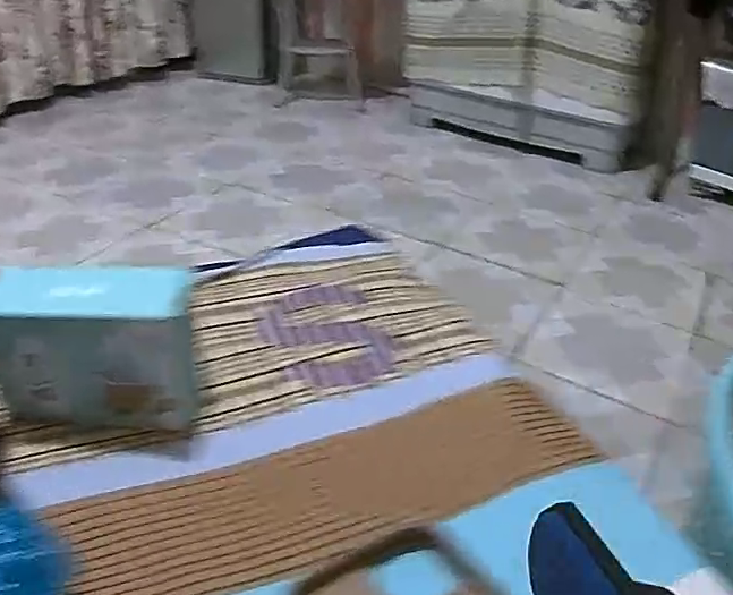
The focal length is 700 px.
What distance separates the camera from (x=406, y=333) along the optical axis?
0.418 m

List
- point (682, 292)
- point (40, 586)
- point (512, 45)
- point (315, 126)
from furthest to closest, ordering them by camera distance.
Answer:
1. point (315, 126)
2. point (512, 45)
3. point (682, 292)
4. point (40, 586)

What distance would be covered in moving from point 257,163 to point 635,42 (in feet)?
3.827

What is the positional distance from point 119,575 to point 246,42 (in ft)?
8.968

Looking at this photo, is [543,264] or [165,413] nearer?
[165,413]

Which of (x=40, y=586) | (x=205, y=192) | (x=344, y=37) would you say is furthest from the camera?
(x=344, y=37)

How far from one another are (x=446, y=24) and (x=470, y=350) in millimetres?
1906

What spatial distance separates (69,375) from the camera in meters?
0.320

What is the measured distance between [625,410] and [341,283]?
0.821m

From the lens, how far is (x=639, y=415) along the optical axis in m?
1.103

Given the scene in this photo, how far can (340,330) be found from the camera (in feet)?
1.382

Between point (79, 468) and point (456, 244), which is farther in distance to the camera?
point (456, 244)

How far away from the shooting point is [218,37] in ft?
9.090

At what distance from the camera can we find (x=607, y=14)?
1812 millimetres

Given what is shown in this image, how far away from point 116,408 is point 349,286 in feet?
0.606

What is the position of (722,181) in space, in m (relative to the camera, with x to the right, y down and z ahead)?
(1.085, -0.345, 1.901)

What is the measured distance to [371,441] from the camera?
13.35 inches

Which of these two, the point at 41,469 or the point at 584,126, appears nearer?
the point at 41,469

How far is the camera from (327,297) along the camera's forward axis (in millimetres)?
452

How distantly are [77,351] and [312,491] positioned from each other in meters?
0.129

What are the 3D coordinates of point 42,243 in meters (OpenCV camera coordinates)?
(-0.760, -0.134, 1.528)

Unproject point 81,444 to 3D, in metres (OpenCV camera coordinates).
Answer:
(-0.141, 0.074, 0.324)

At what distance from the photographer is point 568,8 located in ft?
6.099
